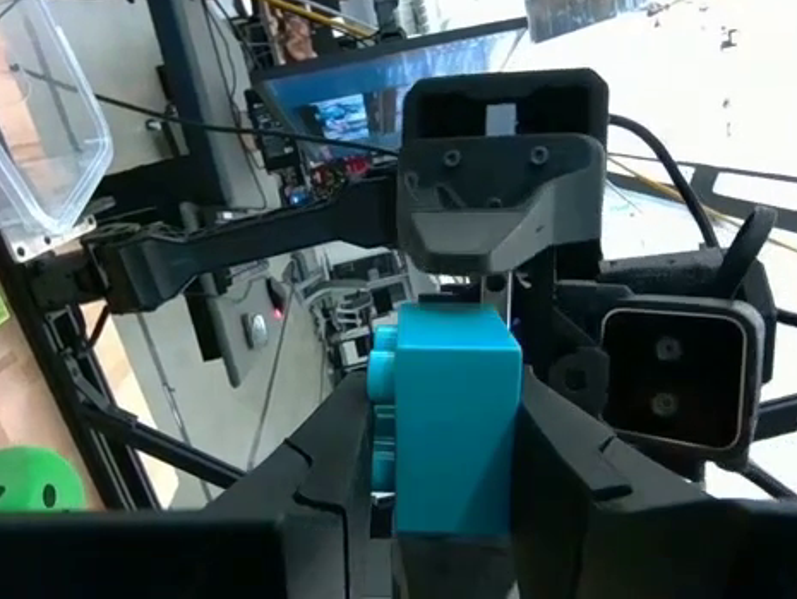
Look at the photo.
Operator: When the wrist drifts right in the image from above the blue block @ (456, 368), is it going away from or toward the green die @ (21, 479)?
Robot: Away from
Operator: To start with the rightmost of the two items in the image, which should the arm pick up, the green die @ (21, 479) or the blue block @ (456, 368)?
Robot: The blue block
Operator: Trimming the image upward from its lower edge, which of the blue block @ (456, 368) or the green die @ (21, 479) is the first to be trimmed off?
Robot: The green die
